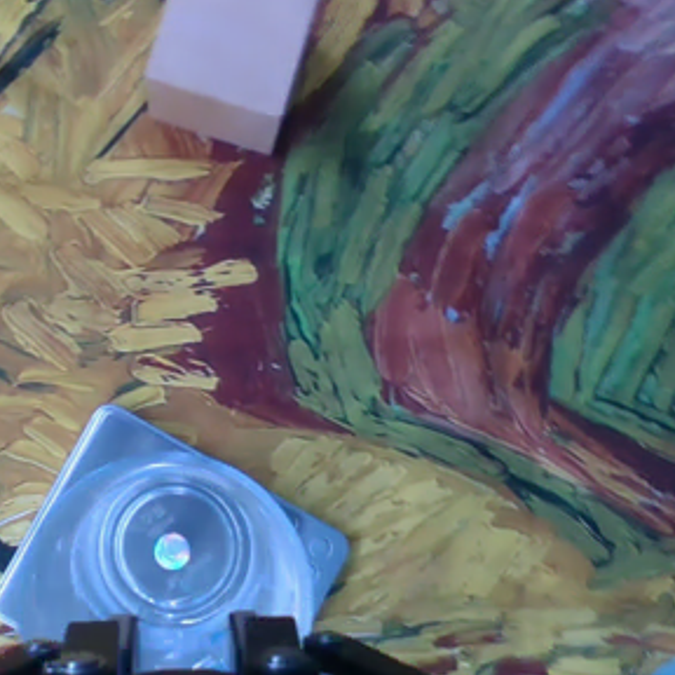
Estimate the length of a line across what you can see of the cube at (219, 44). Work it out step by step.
Actual span: about 5.8 cm
Edge pixels: (160, 27), (297, 68)
Apparent span = sqrt((297 - 160)^2 + (68 - 27)^2) = 143 px
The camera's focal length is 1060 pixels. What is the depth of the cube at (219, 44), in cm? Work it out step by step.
Distance = focal length * actual span / apparent span = 1060 * 5.8 / 143 = 43.0 cm
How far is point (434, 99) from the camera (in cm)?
48.6
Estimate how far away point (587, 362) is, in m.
0.475
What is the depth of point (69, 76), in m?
0.486
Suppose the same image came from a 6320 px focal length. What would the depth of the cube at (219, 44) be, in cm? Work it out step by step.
Distance = focal length * actual span / apparent span = 6320 * 5.8 / 143 = 256.3 cm
